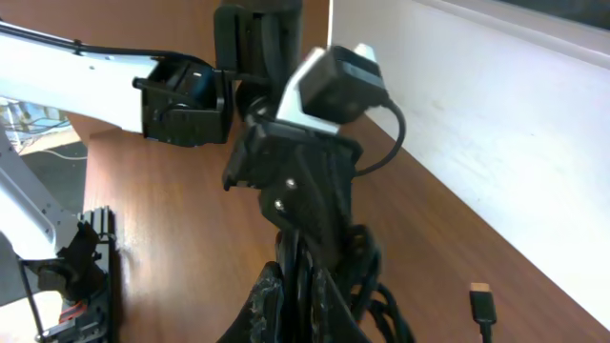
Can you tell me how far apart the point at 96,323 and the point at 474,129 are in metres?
0.77

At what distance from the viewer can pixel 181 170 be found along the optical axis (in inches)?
31.74

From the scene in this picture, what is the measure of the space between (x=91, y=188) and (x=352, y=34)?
0.83 m

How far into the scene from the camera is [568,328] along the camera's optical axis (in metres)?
0.51

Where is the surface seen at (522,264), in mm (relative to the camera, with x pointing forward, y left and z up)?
(599, -430, -184)

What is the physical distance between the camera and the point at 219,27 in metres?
0.24

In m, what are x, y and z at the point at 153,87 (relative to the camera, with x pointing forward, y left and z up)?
(0.260, 0.126, 0.070)

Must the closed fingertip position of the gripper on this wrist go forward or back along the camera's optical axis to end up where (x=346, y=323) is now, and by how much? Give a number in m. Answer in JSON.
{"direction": "back", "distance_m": 0.034}

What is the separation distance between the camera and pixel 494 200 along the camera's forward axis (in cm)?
64.1

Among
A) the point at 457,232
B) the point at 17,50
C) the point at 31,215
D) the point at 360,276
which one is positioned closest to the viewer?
the point at 360,276

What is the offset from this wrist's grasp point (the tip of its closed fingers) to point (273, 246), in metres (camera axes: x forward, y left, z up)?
(0.538, 0.060, -0.121)

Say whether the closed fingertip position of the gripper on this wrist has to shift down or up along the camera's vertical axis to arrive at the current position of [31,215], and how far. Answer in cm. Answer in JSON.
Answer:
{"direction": "down", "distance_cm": 2.3}

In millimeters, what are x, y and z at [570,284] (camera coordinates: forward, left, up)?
(546, -477, -204)

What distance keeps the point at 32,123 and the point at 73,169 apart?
0.69 m

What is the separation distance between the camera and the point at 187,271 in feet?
1.94

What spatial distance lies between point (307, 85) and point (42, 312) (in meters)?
0.61

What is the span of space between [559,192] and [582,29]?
25.6 centimetres

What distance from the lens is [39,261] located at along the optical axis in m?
0.43

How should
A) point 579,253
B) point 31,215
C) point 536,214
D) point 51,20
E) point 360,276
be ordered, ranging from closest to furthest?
point 360,276 < point 31,215 < point 579,253 < point 536,214 < point 51,20

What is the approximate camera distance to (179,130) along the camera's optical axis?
28.1 cm

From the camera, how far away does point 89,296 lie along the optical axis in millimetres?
514

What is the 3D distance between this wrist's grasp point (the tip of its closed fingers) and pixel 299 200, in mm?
120

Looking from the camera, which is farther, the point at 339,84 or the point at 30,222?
the point at 30,222

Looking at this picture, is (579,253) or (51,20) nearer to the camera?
(579,253)

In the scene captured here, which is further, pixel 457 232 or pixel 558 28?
pixel 457 232

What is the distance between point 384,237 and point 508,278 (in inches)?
9.27

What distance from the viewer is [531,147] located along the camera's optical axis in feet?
1.77
